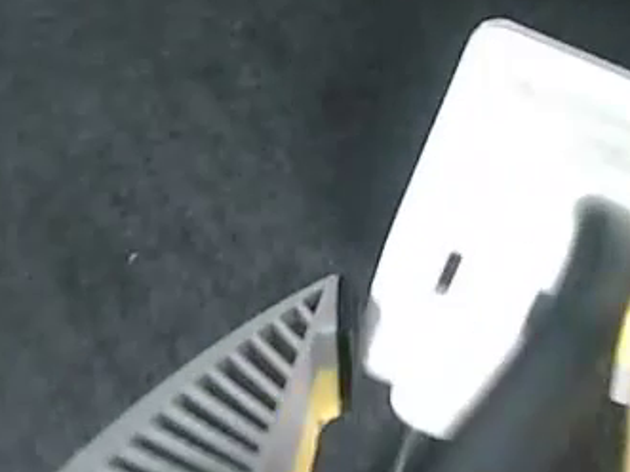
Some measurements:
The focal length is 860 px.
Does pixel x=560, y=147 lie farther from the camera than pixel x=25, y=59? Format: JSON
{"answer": false}

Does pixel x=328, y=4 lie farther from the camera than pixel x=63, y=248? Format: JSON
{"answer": false}

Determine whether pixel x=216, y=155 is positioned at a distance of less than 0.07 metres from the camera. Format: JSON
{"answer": false}

